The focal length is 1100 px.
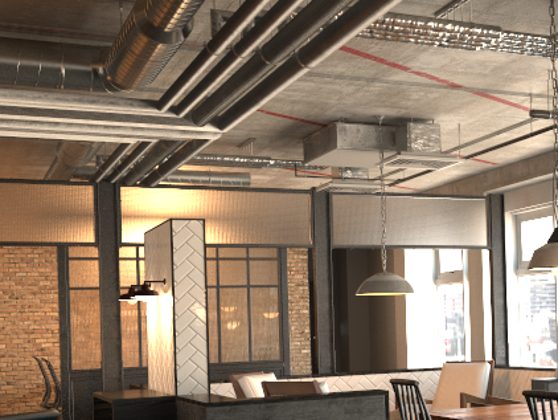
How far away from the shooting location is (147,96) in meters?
9.61

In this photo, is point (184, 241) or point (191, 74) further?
point (184, 241)

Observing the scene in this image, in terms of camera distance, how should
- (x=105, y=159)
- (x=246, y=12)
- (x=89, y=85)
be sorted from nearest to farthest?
(x=246, y=12)
(x=89, y=85)
(x=105, y=159)

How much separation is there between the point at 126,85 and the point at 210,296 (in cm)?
586

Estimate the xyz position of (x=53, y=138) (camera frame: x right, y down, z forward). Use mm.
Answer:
(-1501, -490, 9328)

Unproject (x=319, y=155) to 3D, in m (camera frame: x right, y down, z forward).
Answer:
(0.36, -0.51, 10.92)

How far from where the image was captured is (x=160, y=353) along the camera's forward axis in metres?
9.49

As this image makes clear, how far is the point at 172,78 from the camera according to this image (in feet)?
29.3

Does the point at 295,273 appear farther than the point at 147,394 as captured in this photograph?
Yes

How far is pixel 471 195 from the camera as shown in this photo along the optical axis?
12734mm

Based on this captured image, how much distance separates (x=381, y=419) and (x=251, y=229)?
453 cm

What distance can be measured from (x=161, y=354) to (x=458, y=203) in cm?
446

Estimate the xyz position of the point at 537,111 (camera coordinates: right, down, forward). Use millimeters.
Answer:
(1744, -735, 7958)

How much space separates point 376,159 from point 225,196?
5.99ft

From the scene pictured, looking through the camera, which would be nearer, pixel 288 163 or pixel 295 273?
pixel 288 163

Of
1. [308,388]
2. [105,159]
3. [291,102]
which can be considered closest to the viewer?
[308,388]

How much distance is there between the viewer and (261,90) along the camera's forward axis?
7.36 metres

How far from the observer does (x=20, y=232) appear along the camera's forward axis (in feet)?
38.6

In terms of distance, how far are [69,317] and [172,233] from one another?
412 centimetres

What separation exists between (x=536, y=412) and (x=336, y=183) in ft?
26.8

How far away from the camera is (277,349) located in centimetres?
1320

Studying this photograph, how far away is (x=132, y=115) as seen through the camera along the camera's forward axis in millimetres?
8392

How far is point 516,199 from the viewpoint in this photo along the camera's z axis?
13.4 meters
